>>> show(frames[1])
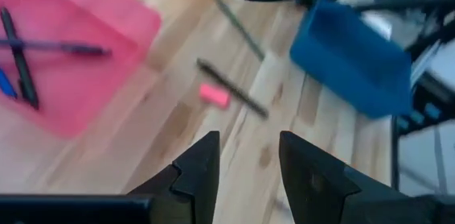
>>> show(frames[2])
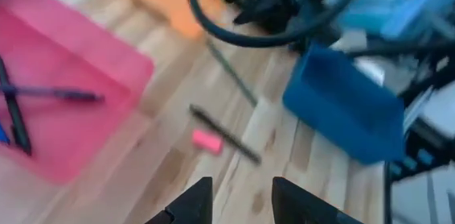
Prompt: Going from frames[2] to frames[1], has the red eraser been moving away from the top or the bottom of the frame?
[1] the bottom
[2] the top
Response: 1

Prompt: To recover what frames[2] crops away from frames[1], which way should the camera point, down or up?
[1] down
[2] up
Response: 1

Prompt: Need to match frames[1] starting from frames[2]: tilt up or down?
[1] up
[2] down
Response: 2

